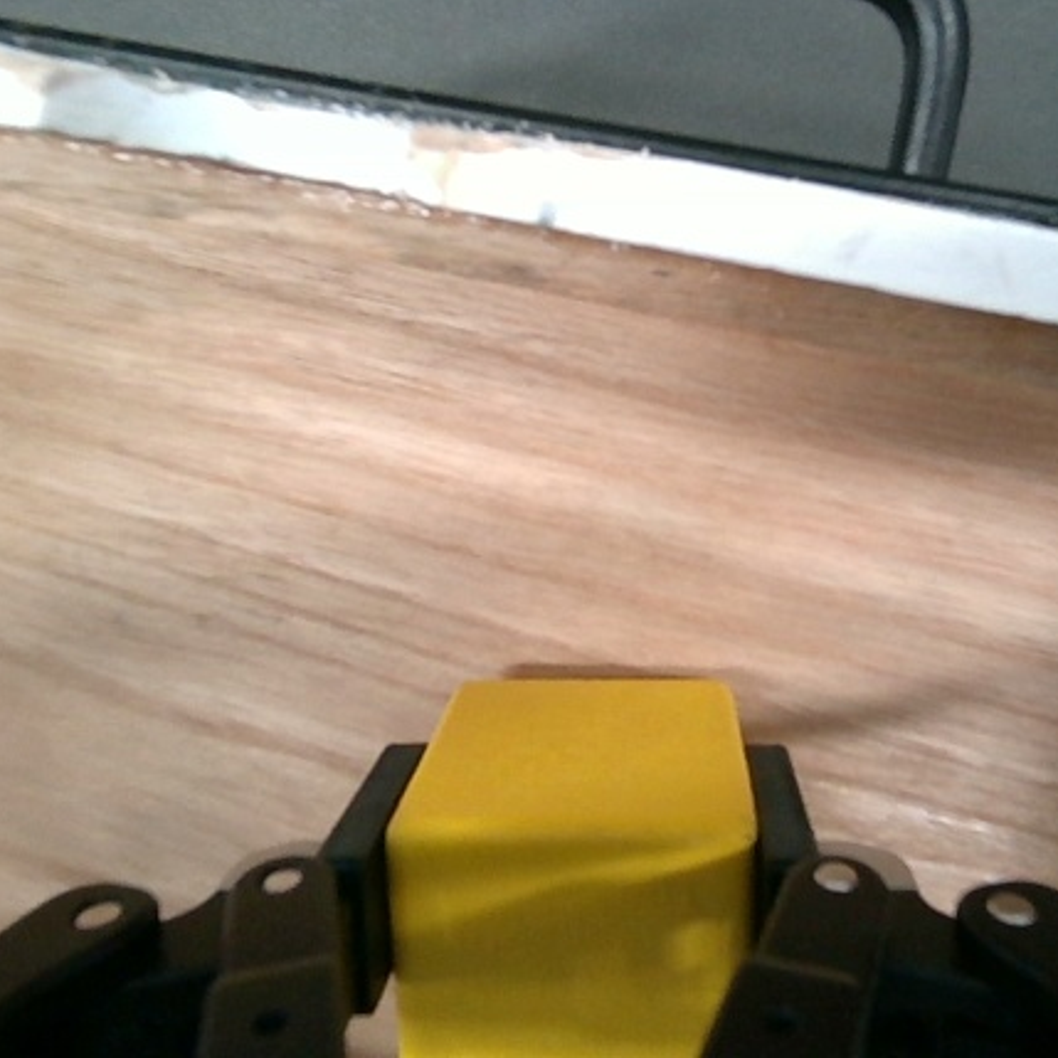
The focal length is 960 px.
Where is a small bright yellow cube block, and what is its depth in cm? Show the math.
Pixel: (575, 824)
Edges: (388, 868), (750, 868)
Size in the image = 750 - 388 = 362 px
Physical size ≈ 4.6 cm
Distance = focal length · physical size / size in the image = 960 · 4.6 / 362 = 12.2 cm
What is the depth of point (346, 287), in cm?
16.5
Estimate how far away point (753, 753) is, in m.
0.15
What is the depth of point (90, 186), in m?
0.16
